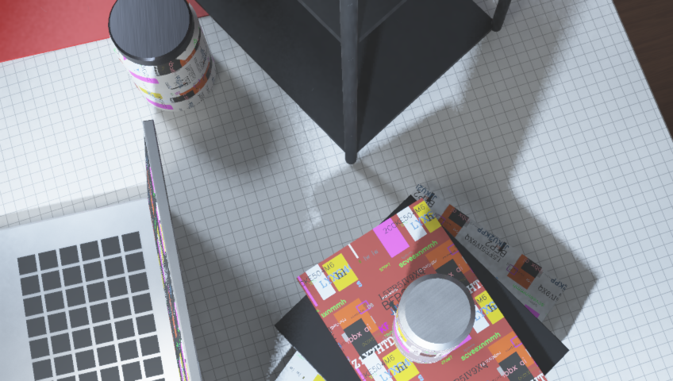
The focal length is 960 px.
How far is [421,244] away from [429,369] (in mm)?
103

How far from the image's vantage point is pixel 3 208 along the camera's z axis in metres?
0.890

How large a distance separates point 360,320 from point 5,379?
1.038ft

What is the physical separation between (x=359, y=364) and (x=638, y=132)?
1.134ft

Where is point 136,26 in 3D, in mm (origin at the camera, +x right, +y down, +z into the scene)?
(-165, -135, 796)

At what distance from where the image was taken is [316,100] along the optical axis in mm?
900

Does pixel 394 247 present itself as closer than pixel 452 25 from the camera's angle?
Yes

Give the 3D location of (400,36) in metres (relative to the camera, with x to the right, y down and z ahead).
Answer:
(0.061, -0.146, 0.914)

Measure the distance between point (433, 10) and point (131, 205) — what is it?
338 millimetres

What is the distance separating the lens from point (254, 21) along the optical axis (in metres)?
0.921

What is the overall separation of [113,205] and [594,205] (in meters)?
0.438

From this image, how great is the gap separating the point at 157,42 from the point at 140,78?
49mm

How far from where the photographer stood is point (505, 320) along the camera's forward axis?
79.2cm

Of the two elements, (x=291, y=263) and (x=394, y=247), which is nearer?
(x=394, y=247)

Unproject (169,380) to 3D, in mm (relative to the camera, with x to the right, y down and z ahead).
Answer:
(-145, 165, 837)

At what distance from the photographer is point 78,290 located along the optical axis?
2.813 ft

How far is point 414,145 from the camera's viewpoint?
898 millimetres

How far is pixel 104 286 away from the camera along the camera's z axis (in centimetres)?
85.8

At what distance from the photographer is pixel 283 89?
90.7cm

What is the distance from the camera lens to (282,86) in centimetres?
90.4
